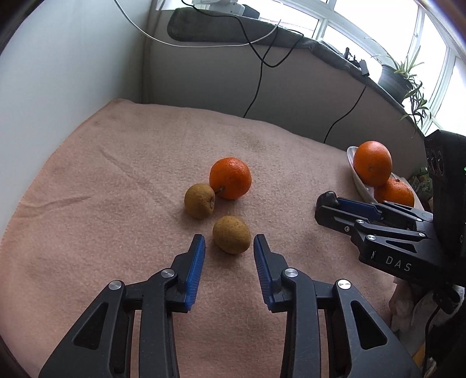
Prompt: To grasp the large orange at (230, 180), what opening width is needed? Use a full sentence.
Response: The physical width of the large orange at (230, 180) comes out to 1.4 inches.

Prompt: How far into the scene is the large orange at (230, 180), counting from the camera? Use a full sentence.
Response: The range from the camera to the large orange at (230, 180) is 5.8 inches.

